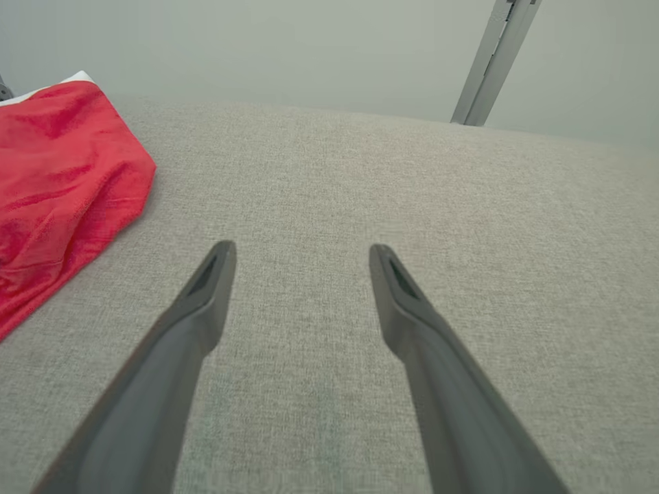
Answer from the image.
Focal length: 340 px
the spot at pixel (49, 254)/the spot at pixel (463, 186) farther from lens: the spot at pixel (463, 186)
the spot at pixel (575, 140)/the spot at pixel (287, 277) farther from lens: the spot at pixel (575, 140)
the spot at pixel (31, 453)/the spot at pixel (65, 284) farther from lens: the spot at pixel (65, 284)
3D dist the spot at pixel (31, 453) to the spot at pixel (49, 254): 8.9 cm
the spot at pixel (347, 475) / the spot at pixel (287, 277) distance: 9.7 cm
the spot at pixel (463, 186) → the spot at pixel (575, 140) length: 23.7 cm
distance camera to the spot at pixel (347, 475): 13.5 cm
